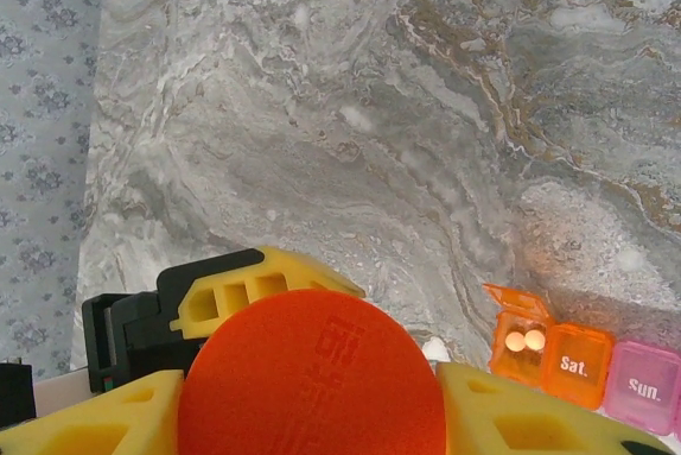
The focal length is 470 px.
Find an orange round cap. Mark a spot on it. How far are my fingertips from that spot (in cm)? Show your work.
Where the fingertips would meet: pixel (308, 393), depth ≈ 9.3 cm
Orange round cap: pixel (313, 402), depth ≈ 7.9 cm
Ahead = object depth − fingertip depth = 7.9 − 9.3 = -1.4 cm
Right of the fingertips ≈ 0.1 cm
Down from the fingertips ≈ -0.4 cm
Distance = √(ahead² + right² + down²) = √((-1.4)² + 0.1² + (-0.4)²) = 1.5 cm
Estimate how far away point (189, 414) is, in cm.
7.9
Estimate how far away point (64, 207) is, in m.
0.685
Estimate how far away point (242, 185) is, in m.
0.437
